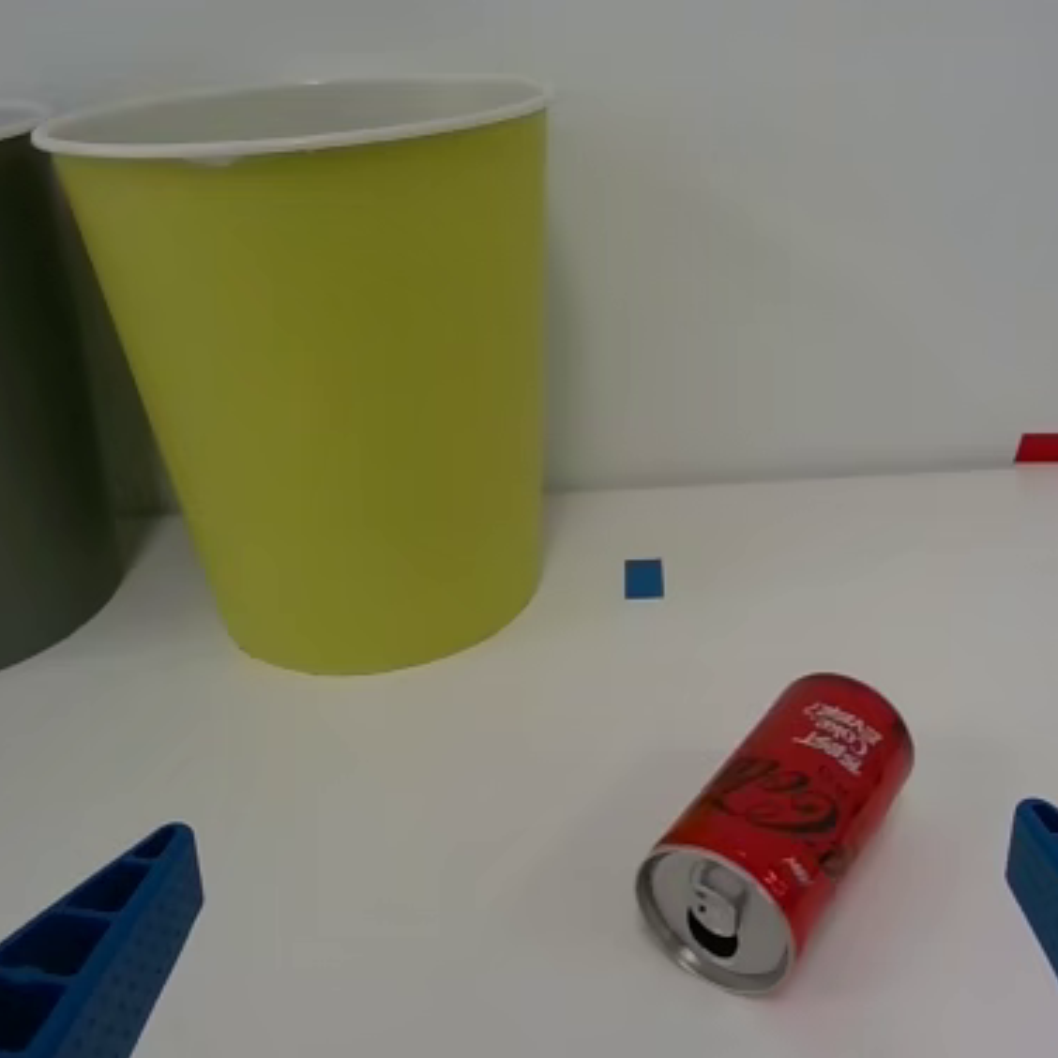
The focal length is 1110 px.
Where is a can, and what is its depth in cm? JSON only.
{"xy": [744, 876], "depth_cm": 31.0}
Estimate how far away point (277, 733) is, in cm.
45.7
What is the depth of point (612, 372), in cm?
61.9
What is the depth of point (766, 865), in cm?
31.4
